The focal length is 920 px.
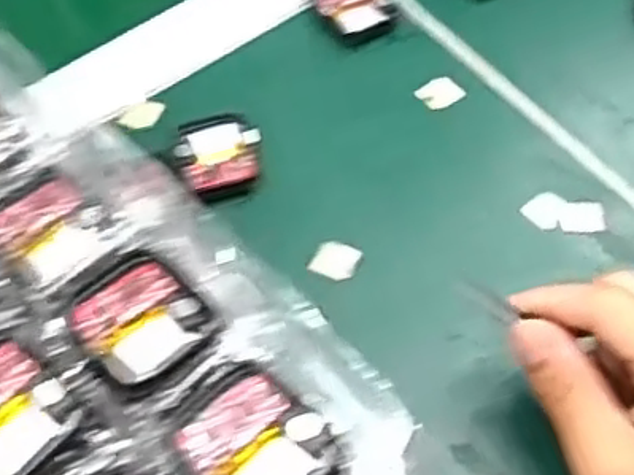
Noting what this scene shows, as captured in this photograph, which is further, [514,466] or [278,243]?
[278,243]

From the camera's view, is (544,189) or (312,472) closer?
(312,472)

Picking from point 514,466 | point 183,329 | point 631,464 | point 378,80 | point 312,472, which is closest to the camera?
point 312,472

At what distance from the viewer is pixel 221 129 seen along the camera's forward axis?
45.0 centimetres

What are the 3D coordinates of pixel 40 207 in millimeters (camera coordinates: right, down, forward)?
(-96, -10, 323)

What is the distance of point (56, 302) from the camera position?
0.953 feet

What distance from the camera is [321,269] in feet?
1.368

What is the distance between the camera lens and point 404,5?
0.491 m

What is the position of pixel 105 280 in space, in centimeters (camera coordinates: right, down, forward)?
(-6.7, 1.4, 29.4)

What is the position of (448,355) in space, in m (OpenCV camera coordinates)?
(0.056, 0.050, 0.390)

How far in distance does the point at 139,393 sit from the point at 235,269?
1.95 inches

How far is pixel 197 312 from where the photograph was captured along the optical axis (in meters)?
0.286

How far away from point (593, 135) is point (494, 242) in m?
0.086

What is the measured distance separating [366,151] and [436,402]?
0.134 m

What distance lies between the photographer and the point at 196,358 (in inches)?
10.88

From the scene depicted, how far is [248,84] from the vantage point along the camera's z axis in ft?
1.534

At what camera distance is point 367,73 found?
1.555 ft

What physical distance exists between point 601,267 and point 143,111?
233 mm

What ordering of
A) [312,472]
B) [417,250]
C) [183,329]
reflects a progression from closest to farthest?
[312,472]
[183,329]
[417,250]

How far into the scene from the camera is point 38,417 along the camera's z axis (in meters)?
0.264

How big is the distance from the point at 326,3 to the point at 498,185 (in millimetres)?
138

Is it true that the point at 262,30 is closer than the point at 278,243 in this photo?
No

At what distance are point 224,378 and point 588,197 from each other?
0.750 ft
